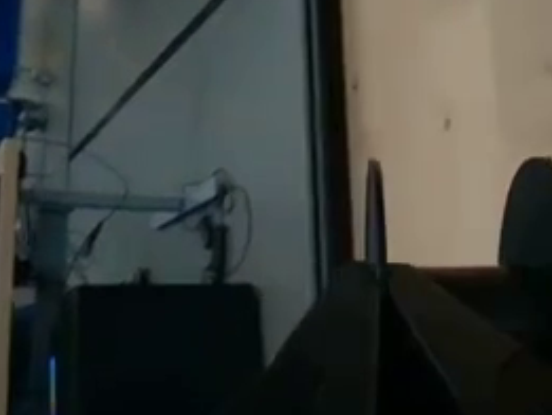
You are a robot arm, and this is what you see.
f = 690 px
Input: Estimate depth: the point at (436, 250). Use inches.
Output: 14 inches
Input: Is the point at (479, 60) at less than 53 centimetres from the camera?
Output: yes
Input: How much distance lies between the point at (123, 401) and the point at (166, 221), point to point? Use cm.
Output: 116 centimetres
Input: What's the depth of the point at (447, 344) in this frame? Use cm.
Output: 8 centimetres
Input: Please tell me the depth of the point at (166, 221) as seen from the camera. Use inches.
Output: 117 inches
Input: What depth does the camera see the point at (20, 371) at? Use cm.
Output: 229 centimetres
